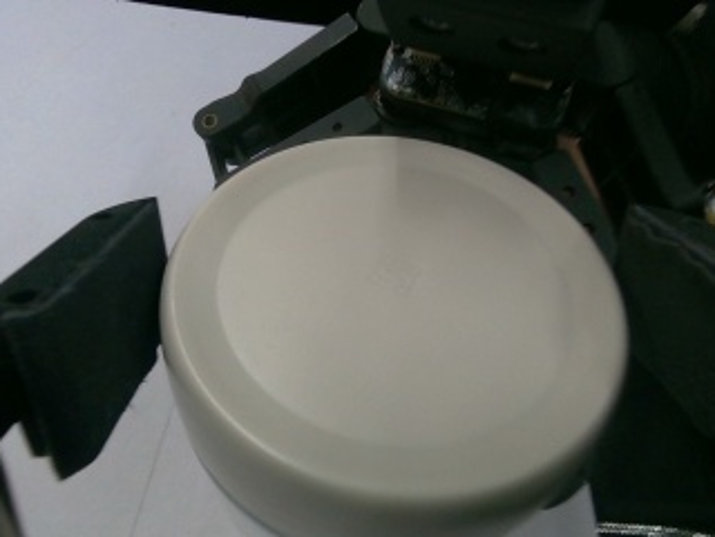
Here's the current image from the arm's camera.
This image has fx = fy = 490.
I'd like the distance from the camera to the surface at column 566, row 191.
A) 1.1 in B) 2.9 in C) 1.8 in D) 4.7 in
D
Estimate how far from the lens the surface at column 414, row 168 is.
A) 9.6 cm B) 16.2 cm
A
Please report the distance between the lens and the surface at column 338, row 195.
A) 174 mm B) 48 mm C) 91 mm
C
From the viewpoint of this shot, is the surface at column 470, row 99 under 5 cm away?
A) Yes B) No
B
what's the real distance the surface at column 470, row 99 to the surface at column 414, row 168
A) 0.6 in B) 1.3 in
B
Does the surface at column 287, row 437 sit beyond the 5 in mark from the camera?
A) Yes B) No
B
